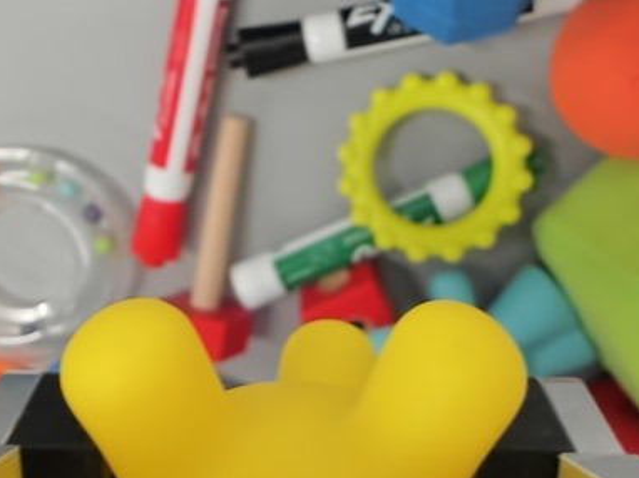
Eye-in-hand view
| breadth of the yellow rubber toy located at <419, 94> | 0.06m |
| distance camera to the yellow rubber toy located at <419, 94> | 0.30m |
